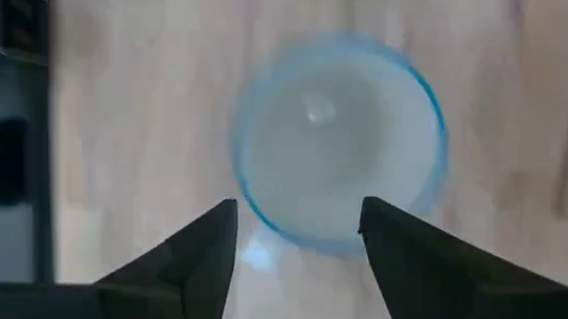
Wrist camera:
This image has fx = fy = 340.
**The point at [120, 190] to the point at [310, 13], how far?
(1) 190 mm
(2) 114 mm**
(1) 190 mm

**Camera distance of the point at [310, 13]?
(1) 434 mm
(2) 230 mm
(3) 821 mm
(4) 122 mm**
(2) 230 mm

**Judge whether the point at [73, 147] lies more than 100 mm away from the camera.
(1) No
(2) Yes**
(2) Yes

**What is the depth value of the point at [120, 190]?
(1) 252 mm
(2) 124 mm**
(1) 252 mm

**Tell me the distance between the camera and the point at [538, 94].
(1) 245 mm
(2) 507 mm
(3) 118 mm
(4) 1050 mm**
(1) 245 mm

